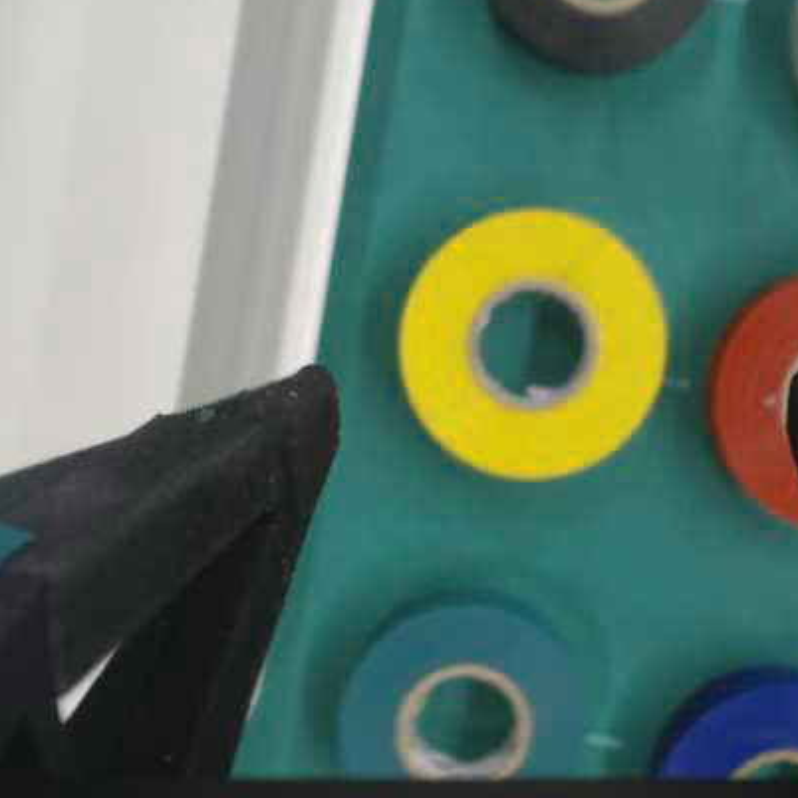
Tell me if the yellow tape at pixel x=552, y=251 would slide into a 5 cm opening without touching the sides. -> no
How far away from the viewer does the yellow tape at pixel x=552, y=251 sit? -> 35.5 cm
